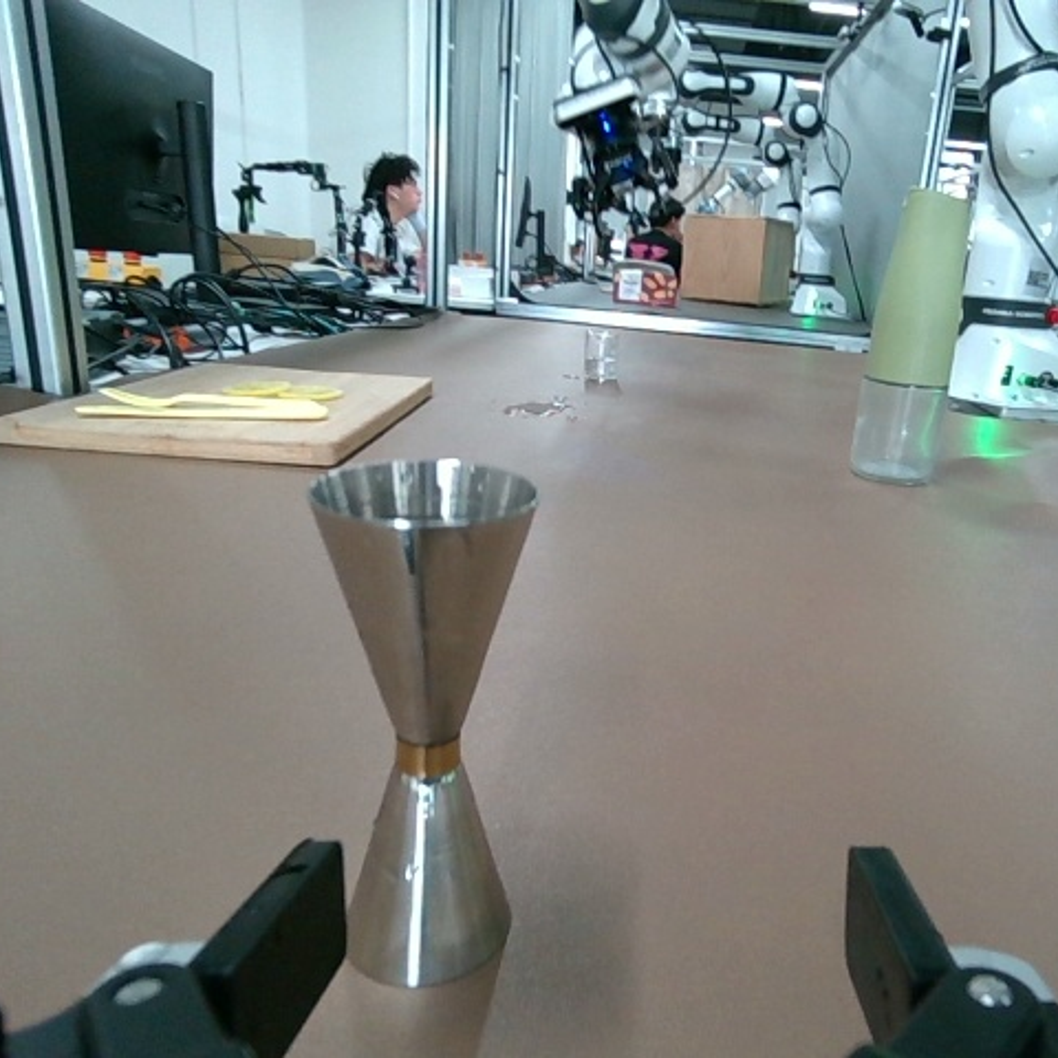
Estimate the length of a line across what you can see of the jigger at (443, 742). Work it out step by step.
True size: about 11.7 cm
Edge pixels: (421, 464), (463, 974)
Size in the image = sqrt((463 - 421)^2 + (974 - 464)^2) = 512 px
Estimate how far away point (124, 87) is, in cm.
122.8
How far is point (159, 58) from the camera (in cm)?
130.6
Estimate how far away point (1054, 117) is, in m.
1.028
